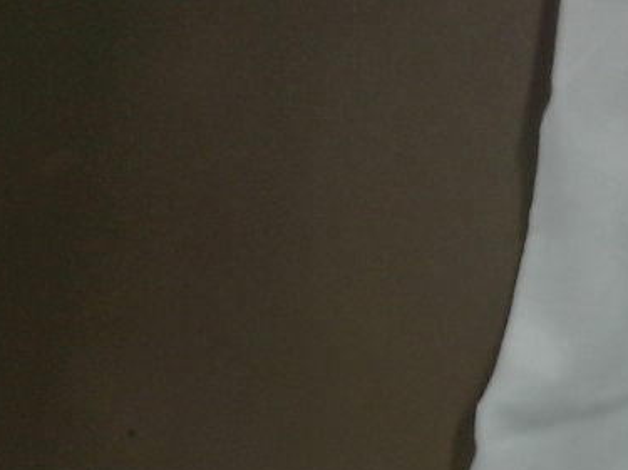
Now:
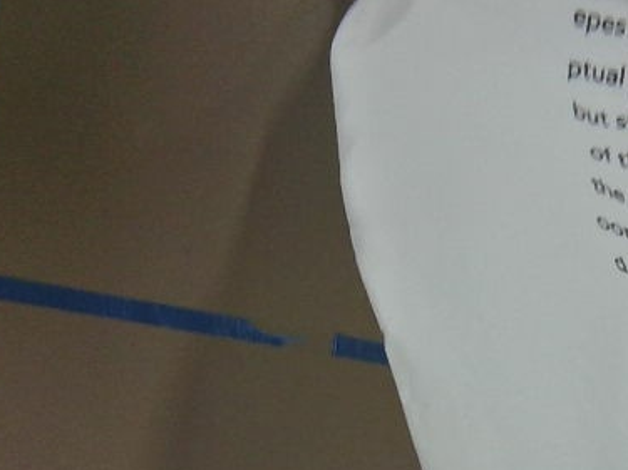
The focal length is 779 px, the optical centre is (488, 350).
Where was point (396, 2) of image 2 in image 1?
out of view
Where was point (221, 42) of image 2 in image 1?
out of view
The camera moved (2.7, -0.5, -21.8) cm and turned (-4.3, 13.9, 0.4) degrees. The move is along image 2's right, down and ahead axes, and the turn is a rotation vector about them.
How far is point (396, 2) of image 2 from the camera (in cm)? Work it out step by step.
Same point in image 1: out of view, so can't triangulate
Depth ≈ 29.4 cm
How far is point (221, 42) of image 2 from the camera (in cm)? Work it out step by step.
Same point in image 1: out of view, so can't triangulate
Depth ≈ 33.0 cm
